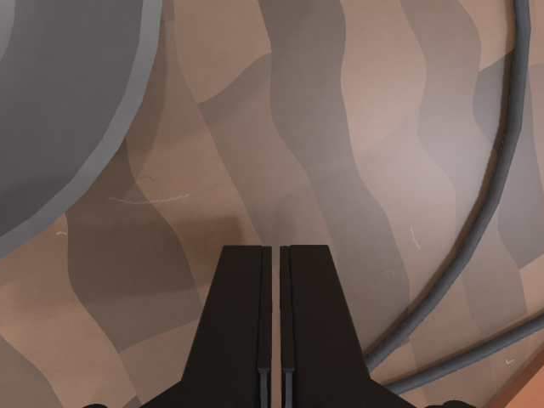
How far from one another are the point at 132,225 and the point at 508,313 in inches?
4.85

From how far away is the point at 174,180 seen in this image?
123 mm

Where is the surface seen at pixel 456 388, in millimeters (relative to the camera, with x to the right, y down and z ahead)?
(60, 60, 167)

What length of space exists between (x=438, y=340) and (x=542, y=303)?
4.2 cm

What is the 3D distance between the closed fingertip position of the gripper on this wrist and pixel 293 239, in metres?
0.019

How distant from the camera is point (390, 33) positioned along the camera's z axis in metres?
0.133

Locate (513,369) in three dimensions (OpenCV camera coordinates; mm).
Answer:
(82, 56, 174)

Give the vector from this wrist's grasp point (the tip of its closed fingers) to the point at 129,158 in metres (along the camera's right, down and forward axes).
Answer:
(-0.033, -0.027, -0.001)

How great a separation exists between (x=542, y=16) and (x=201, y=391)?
0.140 m

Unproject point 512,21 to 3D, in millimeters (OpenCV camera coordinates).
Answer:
(68, -51, 144)

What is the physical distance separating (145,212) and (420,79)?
0.080m

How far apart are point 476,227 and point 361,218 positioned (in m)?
0.037

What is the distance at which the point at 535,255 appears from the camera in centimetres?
16.6

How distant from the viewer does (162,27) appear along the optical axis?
0.115m

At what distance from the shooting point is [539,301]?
0.561ft

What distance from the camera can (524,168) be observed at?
0.157 m

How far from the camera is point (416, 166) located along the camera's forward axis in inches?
5.68

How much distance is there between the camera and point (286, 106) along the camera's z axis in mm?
128

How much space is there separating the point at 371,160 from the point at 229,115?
1.62 inches

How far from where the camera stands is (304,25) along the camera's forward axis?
125 millimetres
